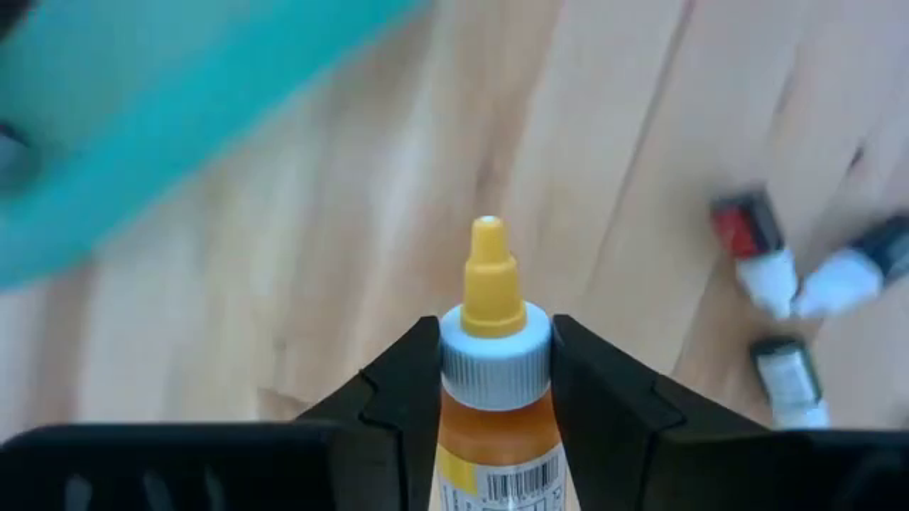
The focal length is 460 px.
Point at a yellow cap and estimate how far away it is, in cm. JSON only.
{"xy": [493, 314], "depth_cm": 9.8}
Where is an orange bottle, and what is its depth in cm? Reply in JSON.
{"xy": [500, 456], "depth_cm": 10.2}
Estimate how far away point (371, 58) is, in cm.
18.4
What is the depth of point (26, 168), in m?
0.210
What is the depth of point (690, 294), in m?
0.183
